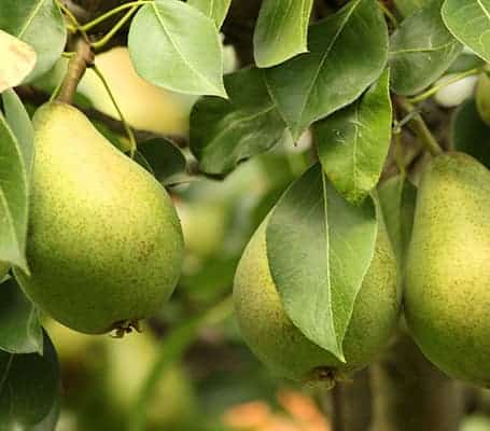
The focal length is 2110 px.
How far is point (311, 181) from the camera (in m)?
0.909
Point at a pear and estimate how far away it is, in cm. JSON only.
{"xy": [96, 230], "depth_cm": 84.4}
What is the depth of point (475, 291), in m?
0.882
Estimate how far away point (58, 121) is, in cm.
88.0
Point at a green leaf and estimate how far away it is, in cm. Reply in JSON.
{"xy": [320, 255], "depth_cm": 88.0}
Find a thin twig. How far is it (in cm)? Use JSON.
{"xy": [117, 109], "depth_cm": 93.4}
